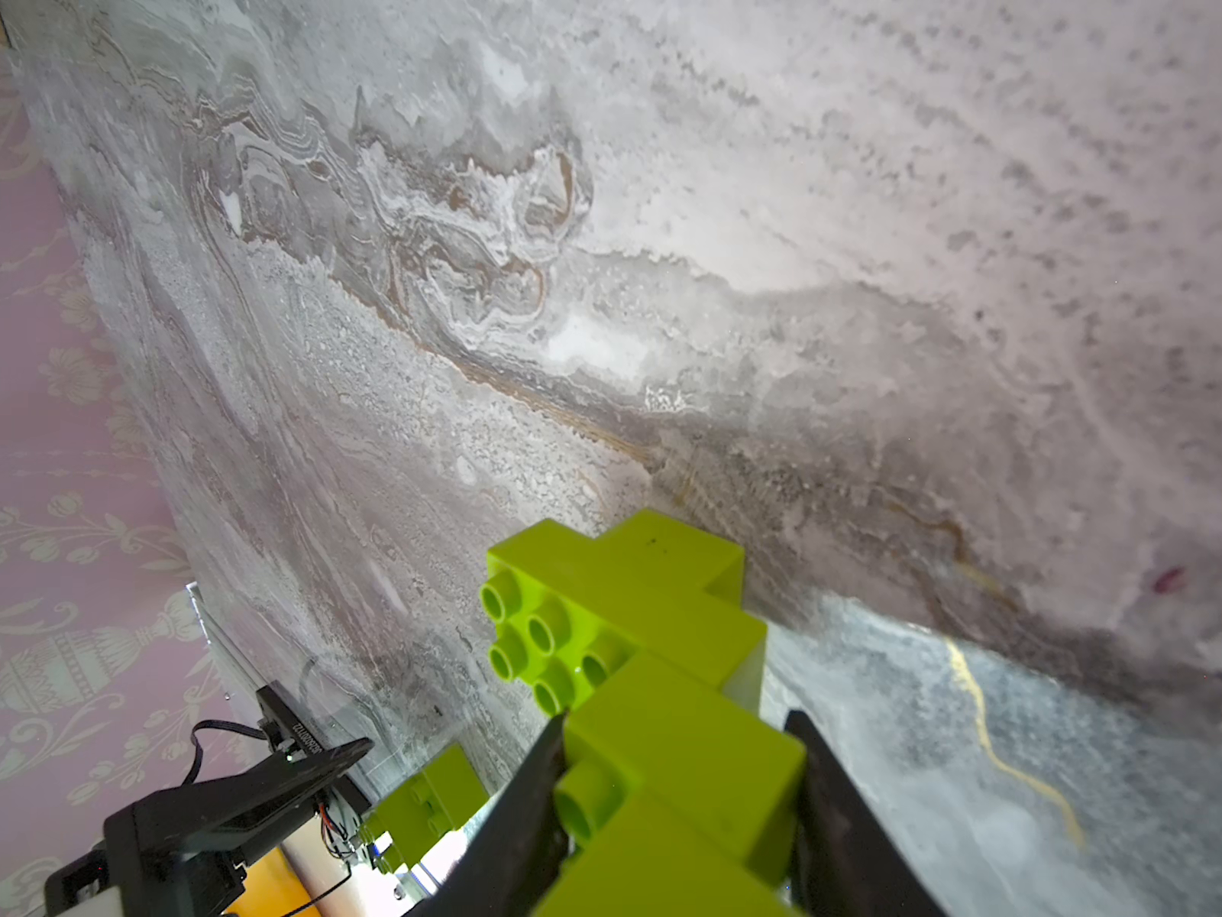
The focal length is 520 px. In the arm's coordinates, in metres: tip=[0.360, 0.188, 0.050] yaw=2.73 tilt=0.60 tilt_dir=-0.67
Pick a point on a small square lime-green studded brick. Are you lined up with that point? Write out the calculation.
Small square lime-green studded brick: at (658, 737)
Going straight down, the gripper lands at: (766, 623)
Gap right in the image ≈ 0.005 m (measured parallel to the ground, though from here the point appears left of the landing spot)
Gap up in the image ≈ 0.015 m (measured parallel to the ground, though from here the point appears below the landing spot)
Image right, in the arm's axes = (cos(yaw), sin(yaw)) = (cos(2.73), sin(2.73)) = (-0.916, 0.400)
Image up, in the arm's axes = (-sin(yaw), cos(yaw)) = (-0.400, -0.916)
Move = gap right × image right + gap up × image up = 0.005 × (-0.916, 0.400) + 0.015 × (-0.400, -0.916) = (-0.011, -0.012) m
Goal = tip + move = (0.360, 0.188) + (-0.011, -0.012) = (0.349, 0.176) m
Length of the move = √((-0.011)² + (-0.012)²) = 0.016 m
Lined up (within 0.02 m)? 0.016 < 0.02, so yes
